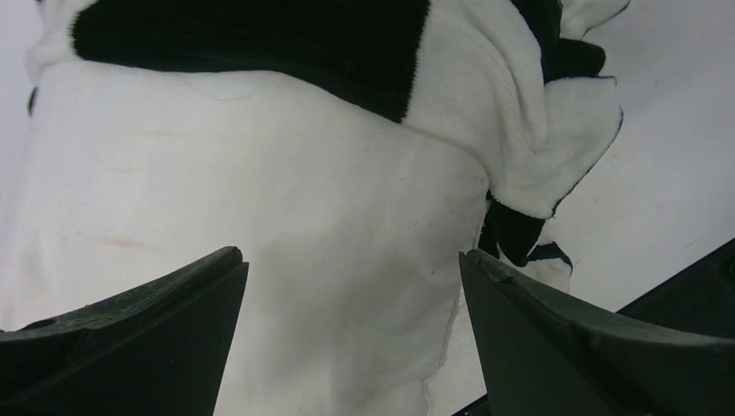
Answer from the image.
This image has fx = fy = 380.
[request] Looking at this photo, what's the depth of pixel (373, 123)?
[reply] approximately 17.3 cm
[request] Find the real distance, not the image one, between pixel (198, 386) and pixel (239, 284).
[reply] approximately 4.1 cm
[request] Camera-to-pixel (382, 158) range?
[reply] approximately 17.6 cm
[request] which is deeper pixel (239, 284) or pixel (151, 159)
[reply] pixel (151, 159)
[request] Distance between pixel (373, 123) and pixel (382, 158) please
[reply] approximately 1.6 cm
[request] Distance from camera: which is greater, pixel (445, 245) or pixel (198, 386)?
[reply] pixel (445, 245)
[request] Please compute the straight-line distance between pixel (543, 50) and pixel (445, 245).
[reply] approximately 11.9 cm
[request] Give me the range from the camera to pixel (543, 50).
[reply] approximately 20.3 cm
